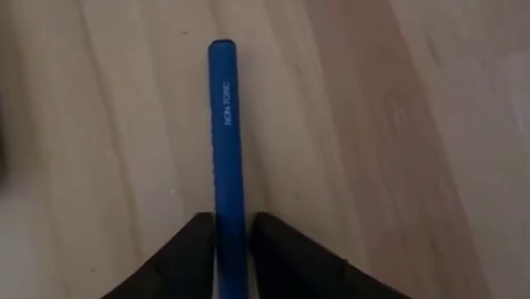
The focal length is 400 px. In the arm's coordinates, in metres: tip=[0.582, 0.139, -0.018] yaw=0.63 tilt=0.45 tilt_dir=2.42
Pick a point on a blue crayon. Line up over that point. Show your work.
Blue crayon: at (226, 162)
Where the gripper would land: (242, 235)
Gap right in the picture ≈ -0.003 m
Gap up in the picture ≈ 0.017 m
Picture right, in the arm's axes = (cos(yaw), sin(yaw)) = (cos(0.63), sin(0.63)) = (0.808, 0.589)
Picture up, in the arm's axes = (-sin(yaw), cos(yaw)) = (-0.589, 0.808)
Move = gap right * picture right + gap up * picture up = -0.003 * (0.808, 0.589) + 0.017 * (-0.589, 0.808) = (-0.012, 0.012) m
Goal = tip + move = (0.582, 0.139) + (-0.012, 0.012) = (0.570, 0.151) m
Length of the move = sqrt((-0.012)^2 + 0.012^2) = 0.017 m
Lined up before moving (within 0.02 m)? 0.017 < 0.02, so yes
